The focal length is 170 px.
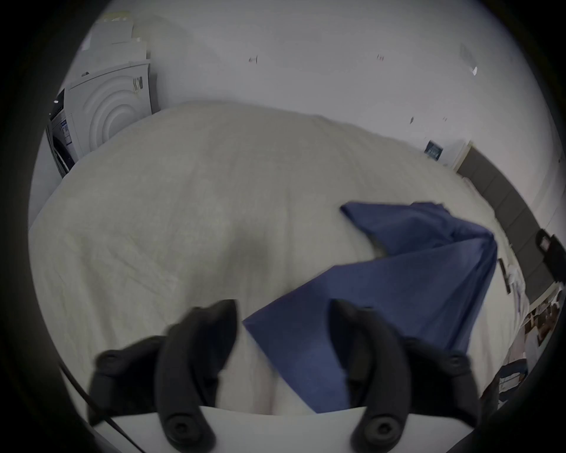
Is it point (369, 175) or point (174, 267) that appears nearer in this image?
point (174, 267)

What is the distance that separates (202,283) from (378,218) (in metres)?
0.230

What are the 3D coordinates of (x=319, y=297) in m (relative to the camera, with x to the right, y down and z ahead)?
(0.034, 0.066, 0.147)

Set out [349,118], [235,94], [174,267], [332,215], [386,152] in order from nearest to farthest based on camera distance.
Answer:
1. [174,267]
2. [332,215]
3. [386,152]
4. [235,94]
5. [349,118]

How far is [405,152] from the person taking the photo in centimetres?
60.9

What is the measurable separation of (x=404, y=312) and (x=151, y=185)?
0.395 metres

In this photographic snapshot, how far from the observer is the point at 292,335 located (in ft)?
0.397

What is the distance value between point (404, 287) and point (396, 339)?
0.516 ft

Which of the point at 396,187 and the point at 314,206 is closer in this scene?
the point at 314,206

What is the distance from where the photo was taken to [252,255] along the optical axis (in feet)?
0.538

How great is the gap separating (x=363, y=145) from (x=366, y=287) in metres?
0.493

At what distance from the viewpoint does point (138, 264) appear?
5.15 inches

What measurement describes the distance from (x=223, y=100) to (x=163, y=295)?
39.89 inches

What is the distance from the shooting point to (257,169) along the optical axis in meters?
0.263

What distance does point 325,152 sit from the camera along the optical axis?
14.12 inches

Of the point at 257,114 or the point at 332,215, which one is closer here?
the point at 332,215

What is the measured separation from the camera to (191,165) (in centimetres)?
24.6

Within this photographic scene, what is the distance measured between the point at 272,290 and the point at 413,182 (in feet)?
1.563

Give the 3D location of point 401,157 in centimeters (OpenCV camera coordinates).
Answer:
(45.7, -26.8, 51.0)

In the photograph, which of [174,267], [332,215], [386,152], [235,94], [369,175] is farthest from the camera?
[235,94]

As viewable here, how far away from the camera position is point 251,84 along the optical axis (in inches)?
26.41

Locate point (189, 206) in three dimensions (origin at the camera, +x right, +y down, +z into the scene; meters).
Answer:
(-0.118, -0.026, 0.190)

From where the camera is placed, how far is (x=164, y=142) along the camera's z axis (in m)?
0.297
